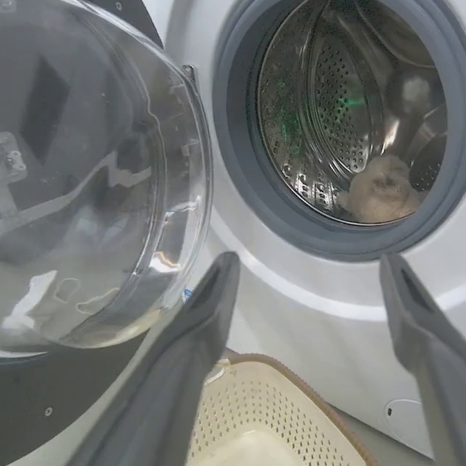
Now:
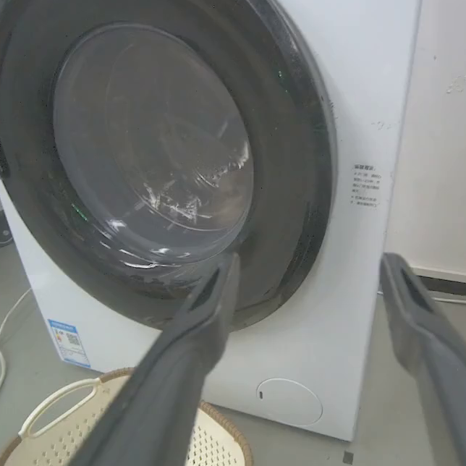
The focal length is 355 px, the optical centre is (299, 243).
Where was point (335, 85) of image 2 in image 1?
out of view
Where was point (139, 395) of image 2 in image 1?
on the gripper
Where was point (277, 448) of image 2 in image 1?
out of view
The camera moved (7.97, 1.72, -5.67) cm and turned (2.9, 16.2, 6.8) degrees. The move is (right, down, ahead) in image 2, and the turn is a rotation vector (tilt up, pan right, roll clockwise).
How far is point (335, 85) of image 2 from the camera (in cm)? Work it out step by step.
In image 1: out of view, so can't triangulate
Depth ~ 35.5 cm
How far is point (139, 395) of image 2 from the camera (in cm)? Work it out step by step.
In image 1: it moves with the camera, so can't triangulate
Depth ~ 6.6 cm
